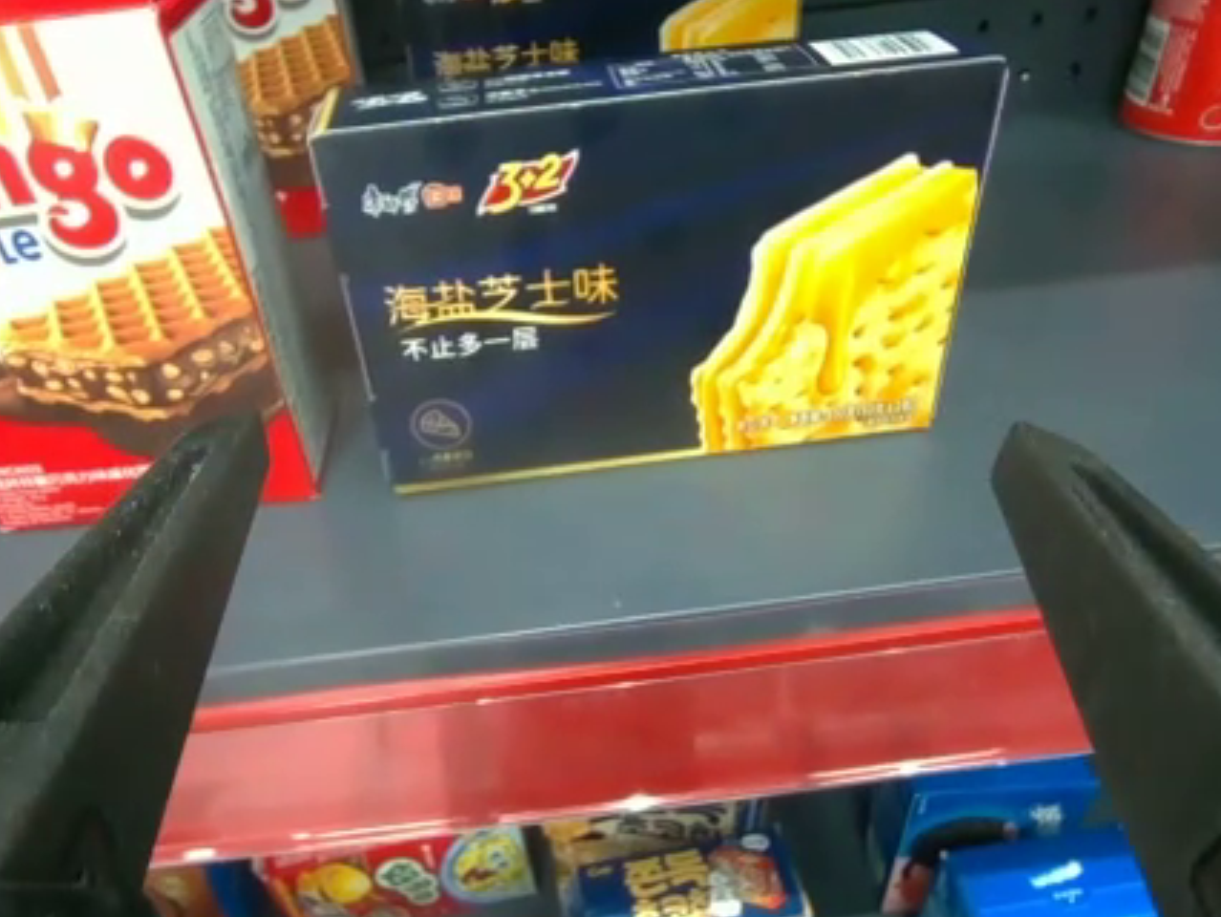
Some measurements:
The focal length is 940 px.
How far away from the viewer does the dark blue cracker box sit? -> Depth: 8.5 inches.
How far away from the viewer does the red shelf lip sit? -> Depth: 8.4 inches.
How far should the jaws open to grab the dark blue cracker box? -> Close to 3.9 inches.
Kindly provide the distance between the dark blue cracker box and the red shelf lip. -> Best guess: 4.2 inches.
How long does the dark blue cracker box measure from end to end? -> Somewhere around 5.9 inches.
